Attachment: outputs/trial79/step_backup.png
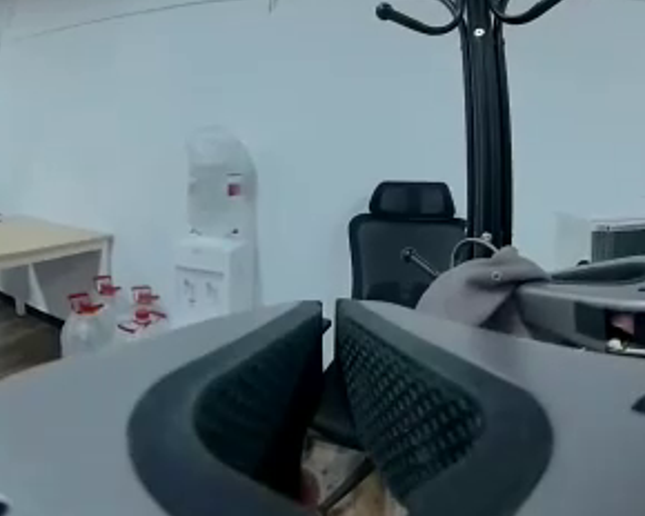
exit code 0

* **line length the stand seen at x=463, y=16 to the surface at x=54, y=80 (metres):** 2.8
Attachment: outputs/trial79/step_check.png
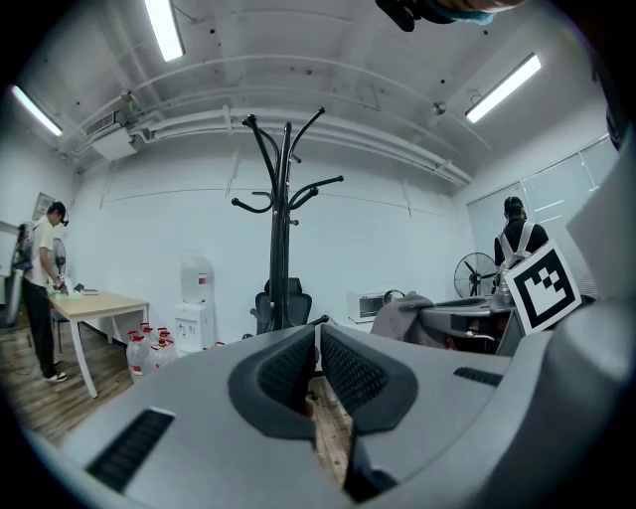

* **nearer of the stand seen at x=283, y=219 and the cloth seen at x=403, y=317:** cloth
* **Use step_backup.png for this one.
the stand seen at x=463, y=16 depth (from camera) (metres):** 0.3
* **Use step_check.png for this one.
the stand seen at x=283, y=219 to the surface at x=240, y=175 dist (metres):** 1.8
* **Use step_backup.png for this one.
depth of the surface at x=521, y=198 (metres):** 1.5
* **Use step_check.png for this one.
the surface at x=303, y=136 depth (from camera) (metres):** 1.5
